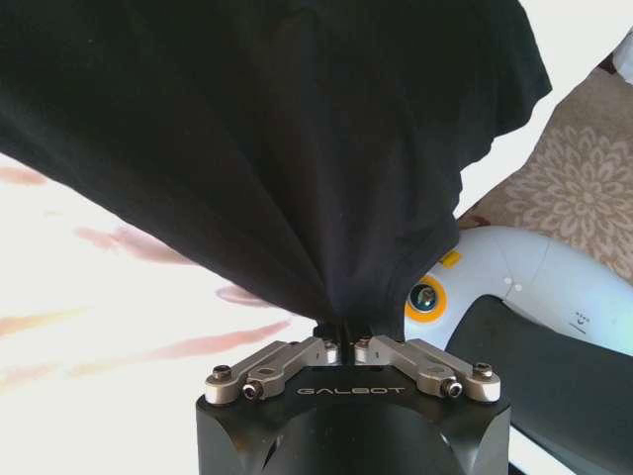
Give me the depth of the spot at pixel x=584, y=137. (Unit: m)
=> 1.110 m
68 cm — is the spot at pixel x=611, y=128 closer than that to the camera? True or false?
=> false
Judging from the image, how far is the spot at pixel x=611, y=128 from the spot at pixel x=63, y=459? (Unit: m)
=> 1.431 m
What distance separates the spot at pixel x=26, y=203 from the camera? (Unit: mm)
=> 205 mm
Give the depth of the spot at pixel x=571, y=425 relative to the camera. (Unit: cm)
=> 56.3 cm
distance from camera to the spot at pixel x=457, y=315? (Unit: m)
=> 0.677 m
